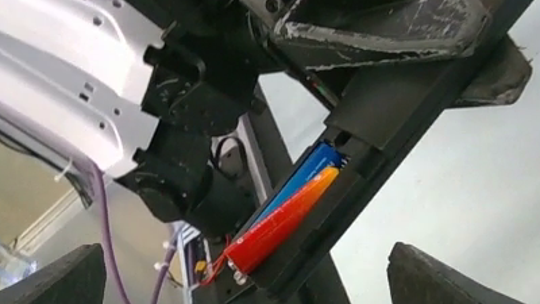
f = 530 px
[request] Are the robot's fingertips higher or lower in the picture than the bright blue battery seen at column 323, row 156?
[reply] Lower.
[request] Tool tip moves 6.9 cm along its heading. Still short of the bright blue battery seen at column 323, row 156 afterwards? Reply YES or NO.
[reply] NO.
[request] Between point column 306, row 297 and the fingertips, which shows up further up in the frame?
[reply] The fingertips.
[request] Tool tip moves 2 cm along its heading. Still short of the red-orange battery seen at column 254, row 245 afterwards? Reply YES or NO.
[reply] NO.
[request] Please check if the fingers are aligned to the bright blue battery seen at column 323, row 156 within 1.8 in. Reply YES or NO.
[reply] YES.
